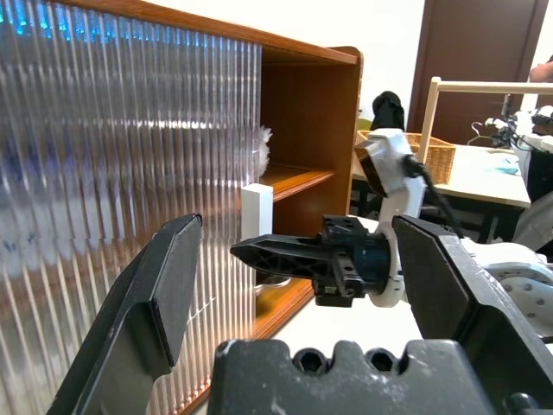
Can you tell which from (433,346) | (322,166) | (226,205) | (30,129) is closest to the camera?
(433,346)

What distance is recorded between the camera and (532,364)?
0.06 meters

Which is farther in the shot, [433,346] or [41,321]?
[41,321]

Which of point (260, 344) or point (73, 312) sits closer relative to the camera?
point (260, 344)

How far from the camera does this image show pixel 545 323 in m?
0.26

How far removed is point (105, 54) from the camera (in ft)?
0.59

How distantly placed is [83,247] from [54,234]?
0.02 metres

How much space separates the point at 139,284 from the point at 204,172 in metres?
0.20

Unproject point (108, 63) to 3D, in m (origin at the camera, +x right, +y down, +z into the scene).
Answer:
(-0.091, -0.080, 0.183)

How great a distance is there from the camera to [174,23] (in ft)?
0.69

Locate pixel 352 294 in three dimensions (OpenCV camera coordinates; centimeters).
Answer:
(5.0, 5.6, 22.5)

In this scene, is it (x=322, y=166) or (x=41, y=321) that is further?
(x=322, y=166)

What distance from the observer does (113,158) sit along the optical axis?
0.20 m

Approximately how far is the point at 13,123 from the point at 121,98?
0.06 meters

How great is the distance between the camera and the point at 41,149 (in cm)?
16.6

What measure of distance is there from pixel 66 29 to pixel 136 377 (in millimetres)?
171

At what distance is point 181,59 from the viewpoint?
8.72 inches

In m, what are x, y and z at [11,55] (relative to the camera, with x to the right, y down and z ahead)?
(-0.117, -0.068, 0.148)

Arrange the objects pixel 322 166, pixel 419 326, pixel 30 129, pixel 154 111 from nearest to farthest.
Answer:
pixel 419 326
pixel 30 129
pixel 154 111
pixel 322 166

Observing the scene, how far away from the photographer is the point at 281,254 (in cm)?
26.9

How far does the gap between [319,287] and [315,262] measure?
23mm

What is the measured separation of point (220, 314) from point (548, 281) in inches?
10.30

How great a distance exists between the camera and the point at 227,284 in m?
0.30
